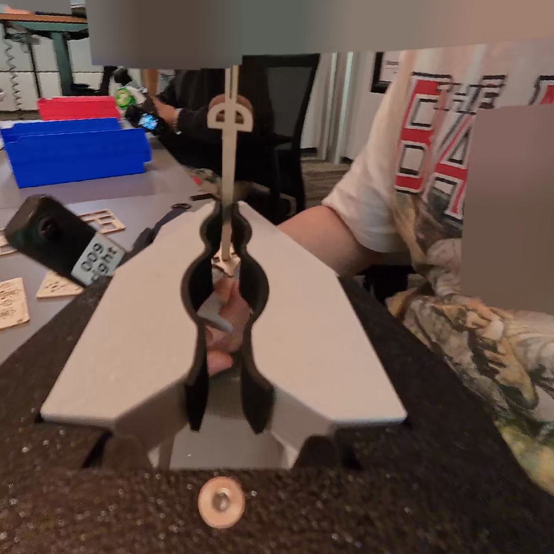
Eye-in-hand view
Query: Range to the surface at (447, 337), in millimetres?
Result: about 309 millimetres
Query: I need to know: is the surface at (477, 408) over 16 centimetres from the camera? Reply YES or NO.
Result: NO
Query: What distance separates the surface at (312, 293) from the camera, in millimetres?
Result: about 95 millimetres
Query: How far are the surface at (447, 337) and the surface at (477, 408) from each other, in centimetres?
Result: about 25.3 centimetres
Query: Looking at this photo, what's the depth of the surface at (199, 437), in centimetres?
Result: about 25.3 centimetres
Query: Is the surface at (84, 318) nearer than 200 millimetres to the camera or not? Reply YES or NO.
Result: YES
